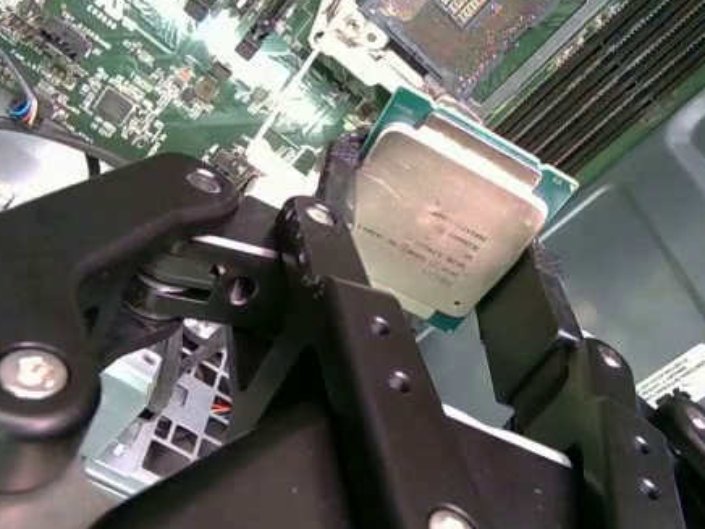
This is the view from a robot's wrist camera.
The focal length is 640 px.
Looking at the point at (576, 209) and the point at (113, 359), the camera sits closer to the point at (113, 359).
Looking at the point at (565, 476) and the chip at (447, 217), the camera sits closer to the point at (565, 476).
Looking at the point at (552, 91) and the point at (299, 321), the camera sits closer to the point at (299, 321).
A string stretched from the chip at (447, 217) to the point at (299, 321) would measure 60 mm.
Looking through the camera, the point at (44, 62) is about 243 mm away.
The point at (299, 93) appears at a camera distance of 245 mm.
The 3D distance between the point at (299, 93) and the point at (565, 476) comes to 188 mm.
